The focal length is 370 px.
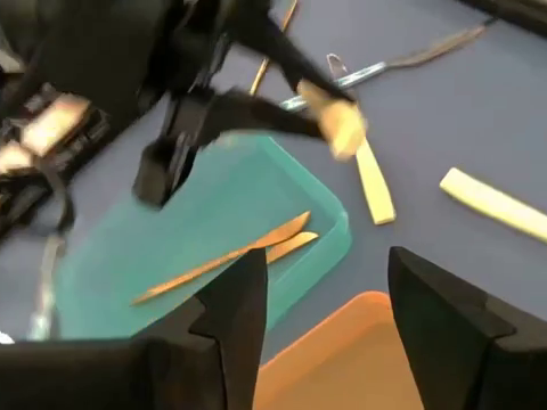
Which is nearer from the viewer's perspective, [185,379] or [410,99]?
[185,379]

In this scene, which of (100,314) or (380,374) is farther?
(100,314)

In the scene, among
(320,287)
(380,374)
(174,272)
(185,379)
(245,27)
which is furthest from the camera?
(174,272)

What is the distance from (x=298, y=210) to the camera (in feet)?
1.171

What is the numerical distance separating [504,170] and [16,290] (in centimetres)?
58.5

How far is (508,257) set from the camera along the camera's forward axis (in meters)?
0.261

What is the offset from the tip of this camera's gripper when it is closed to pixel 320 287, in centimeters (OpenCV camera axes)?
(2.5, 5.3, 21.0)

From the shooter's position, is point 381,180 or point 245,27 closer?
point 245,27

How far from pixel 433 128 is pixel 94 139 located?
1.507 ft

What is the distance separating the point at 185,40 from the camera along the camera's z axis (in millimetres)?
175

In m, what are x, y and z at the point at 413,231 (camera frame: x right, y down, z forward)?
(0.117, 0.022, 0.300)

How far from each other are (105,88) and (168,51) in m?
0.043

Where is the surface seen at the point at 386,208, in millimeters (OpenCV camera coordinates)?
(97, 3, 309)

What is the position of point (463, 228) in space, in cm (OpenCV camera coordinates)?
(15.1, 1.9, 28.3)

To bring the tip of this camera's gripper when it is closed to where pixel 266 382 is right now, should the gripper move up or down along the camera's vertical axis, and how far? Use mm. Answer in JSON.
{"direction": "down", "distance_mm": 110}

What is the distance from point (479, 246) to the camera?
27.3 centimetres

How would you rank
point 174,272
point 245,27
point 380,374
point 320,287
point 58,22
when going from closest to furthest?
point 58,22
point 245,27
point 380,374
point 320,287
point 174,272

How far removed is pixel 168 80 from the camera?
0.601ft

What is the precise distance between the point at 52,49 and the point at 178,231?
0.304 metres

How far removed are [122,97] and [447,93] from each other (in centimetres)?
29.8

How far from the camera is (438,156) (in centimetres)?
31.5

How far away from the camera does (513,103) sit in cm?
30.2

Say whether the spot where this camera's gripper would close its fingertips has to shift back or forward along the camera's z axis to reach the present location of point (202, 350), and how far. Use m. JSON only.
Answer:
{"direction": "back", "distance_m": 0.057}

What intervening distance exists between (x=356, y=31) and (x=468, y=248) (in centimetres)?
27.8

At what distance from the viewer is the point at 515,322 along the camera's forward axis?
0.060 meters

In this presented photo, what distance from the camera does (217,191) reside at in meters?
0.415

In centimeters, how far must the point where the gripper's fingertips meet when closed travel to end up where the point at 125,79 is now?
10.2
